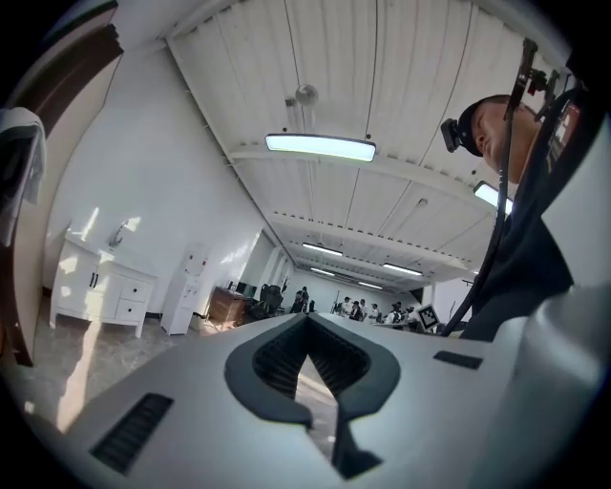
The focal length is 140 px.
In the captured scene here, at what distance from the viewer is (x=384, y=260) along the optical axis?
4.21 m

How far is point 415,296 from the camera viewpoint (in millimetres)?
4454

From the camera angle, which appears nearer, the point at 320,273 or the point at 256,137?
the point at 256,137

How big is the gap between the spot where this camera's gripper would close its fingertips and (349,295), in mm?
5227

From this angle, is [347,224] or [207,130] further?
[347,224]

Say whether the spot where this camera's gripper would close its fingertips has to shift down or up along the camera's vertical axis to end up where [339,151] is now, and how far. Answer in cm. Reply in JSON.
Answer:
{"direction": "up", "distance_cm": 101.9}

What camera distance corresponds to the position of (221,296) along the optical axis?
8.021ft

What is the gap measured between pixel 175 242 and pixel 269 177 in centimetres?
194.2

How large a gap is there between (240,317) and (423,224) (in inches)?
162.32

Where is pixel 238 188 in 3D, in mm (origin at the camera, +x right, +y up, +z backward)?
(-1353, 1163, -2670)

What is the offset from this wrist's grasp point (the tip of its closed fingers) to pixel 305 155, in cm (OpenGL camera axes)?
(-0.8, 121.4, -156.0)

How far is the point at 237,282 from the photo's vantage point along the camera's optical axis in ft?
11.08

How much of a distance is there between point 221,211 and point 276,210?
1495 millimetres

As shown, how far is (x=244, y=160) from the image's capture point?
2272mm

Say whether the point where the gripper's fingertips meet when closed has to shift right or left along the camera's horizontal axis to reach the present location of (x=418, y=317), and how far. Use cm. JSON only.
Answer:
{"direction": "right", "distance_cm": 30.7}

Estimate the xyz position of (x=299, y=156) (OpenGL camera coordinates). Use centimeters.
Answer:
(-7.4, 117.3, -171.0)

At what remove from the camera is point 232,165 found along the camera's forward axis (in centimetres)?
232.5

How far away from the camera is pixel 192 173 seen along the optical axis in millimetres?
1654

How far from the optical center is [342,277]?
4.96m

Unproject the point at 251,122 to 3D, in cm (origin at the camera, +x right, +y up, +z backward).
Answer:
(-74.0, 171.1, -158.1)

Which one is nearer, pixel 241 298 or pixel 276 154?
pixel 276 154

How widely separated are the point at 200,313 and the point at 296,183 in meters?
3.13

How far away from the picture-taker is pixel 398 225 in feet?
8.51

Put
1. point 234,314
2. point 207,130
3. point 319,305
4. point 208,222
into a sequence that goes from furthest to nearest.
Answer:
point 319,305, point 234,314, point 208,222, point 207,130

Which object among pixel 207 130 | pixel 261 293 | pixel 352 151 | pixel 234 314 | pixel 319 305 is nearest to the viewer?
pixel 352 151

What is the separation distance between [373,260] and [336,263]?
4.112 feet

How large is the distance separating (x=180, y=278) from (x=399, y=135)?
3.23 m
